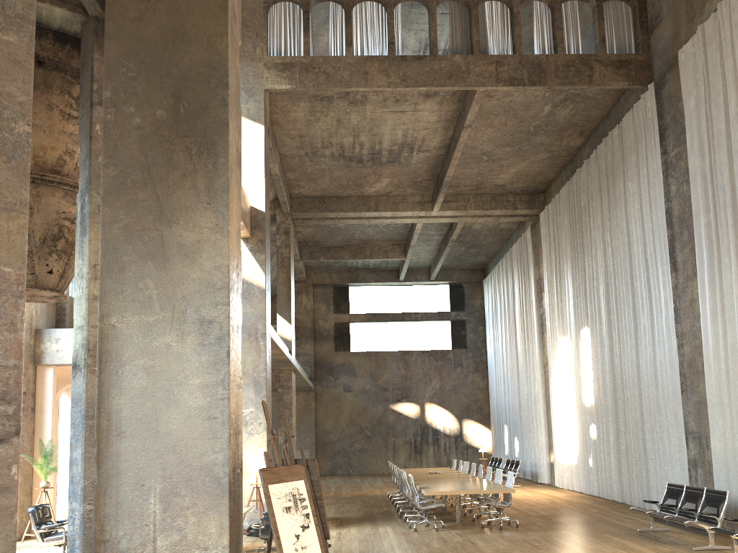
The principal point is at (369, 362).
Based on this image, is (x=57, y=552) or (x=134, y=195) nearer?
(x=134, y=195)

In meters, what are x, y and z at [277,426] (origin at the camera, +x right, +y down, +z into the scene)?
(-4.11, 2.89, 28.32)

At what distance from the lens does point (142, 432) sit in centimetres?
519

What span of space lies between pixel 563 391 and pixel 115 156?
15.2 metres

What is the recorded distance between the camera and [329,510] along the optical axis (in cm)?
1534

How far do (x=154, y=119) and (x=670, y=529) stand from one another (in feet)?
34.1

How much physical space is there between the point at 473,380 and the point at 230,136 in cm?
2452

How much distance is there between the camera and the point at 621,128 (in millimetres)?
14251

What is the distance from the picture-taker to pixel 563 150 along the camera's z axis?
17.3 m

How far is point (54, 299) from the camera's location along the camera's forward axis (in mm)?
8322

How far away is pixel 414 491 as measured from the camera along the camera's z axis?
11.7 m

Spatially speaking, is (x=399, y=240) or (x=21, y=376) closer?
(x=21, y=376)

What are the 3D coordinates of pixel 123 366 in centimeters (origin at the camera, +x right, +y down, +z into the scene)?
(-203, 3, 524)

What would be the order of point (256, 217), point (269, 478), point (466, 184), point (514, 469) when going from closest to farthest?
point (269, 478) < point (256, 217) < point (466, 184) < point (514, 469)

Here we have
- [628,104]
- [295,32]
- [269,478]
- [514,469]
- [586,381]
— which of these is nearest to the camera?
[269,478]

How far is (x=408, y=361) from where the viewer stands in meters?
29.2

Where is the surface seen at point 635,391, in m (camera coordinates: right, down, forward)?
(5.81, 0.64, 13.81)

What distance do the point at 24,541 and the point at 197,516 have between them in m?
8.51

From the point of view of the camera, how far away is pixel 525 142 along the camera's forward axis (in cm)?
1672

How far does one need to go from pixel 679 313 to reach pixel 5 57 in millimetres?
11549

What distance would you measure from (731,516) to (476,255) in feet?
60.5

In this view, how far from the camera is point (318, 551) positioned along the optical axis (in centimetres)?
552

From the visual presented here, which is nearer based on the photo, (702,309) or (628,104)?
(702,309)
